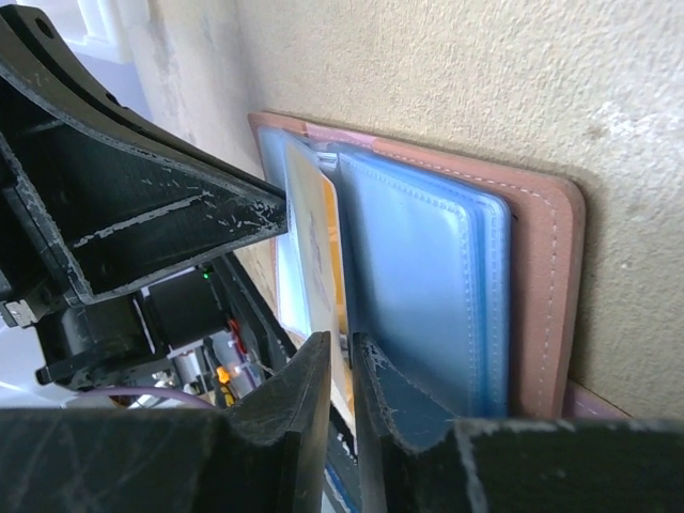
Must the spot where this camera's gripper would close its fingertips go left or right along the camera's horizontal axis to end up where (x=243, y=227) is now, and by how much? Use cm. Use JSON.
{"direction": "left", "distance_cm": 3.8}

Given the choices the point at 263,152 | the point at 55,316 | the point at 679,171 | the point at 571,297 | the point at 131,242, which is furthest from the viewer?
the point at 55,316

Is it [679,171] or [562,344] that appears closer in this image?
[679,171]

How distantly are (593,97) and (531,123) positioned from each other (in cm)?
1.2

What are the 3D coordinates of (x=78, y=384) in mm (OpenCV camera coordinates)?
(-202, 98, 352)

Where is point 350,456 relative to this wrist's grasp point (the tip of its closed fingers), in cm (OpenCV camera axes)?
(0.5, 8.6, 11.4)

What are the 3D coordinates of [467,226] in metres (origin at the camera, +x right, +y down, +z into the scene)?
(0.024, -0.006, 0.087)

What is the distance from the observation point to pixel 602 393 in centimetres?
8.4

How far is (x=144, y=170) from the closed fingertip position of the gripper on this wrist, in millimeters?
93

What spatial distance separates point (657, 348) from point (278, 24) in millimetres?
139

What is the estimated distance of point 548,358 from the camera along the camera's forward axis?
0.087 m

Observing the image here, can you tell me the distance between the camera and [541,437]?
0.031 m

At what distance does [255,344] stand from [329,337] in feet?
0.781

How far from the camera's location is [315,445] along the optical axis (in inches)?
3.67

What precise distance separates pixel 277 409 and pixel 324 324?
0.083 meters

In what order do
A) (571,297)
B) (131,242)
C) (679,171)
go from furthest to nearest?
1. (131,242)
2. (571,297)
3. (679,171)

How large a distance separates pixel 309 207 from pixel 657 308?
0.334ft

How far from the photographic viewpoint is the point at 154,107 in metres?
0.506

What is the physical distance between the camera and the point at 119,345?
355 mm

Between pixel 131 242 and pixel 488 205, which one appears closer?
pixel 488 205

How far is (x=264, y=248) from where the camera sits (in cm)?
28.0

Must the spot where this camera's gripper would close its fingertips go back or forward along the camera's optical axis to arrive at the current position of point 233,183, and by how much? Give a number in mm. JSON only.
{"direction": "forward", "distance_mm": 26}

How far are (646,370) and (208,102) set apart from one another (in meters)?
0.262

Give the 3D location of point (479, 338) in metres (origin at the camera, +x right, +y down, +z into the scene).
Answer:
(0.029, 0.017, 0.096)

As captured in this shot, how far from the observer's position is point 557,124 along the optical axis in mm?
73

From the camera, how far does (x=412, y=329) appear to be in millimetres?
121

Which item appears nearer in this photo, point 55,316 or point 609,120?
point 609,120
